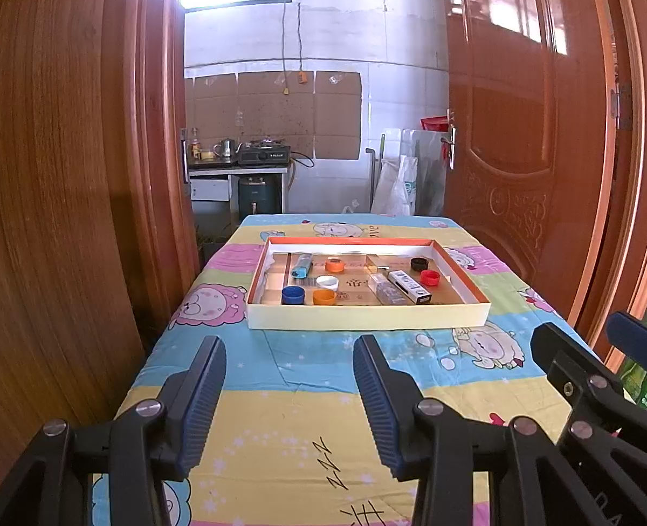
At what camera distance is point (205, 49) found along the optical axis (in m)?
1.976

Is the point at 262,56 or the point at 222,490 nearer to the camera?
the point at 222,490

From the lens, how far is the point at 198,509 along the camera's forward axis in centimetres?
16.4

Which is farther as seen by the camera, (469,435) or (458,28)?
(458,28)

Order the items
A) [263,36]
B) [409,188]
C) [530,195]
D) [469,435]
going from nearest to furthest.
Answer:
[469,435], [530,195], [409,188], [263,36]

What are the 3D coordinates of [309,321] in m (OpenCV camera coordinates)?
(-0.016, 0.066, 0.369)

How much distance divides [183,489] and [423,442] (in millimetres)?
199

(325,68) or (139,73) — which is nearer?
(139,73)

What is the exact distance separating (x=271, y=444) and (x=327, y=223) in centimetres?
58.2

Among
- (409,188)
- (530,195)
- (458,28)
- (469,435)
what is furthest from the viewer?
(409,188)

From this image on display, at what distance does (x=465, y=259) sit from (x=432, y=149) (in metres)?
1.776

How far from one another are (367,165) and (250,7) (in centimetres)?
152.1

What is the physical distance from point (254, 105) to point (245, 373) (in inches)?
90.02

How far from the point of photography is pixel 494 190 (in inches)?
38.10

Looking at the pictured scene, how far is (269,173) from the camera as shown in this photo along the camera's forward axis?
197.6 centimetres

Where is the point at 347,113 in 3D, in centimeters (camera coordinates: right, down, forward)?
(19.1, -108.1, 223.6)

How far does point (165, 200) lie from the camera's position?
1.293 ft

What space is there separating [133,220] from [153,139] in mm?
104

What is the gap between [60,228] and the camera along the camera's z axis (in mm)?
199

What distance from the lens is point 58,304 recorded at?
19.6 centimetres

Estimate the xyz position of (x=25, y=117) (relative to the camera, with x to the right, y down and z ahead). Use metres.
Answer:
(-0.203, -0.102, 0.141)

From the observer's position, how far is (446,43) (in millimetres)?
2034

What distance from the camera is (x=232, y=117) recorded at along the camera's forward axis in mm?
2196
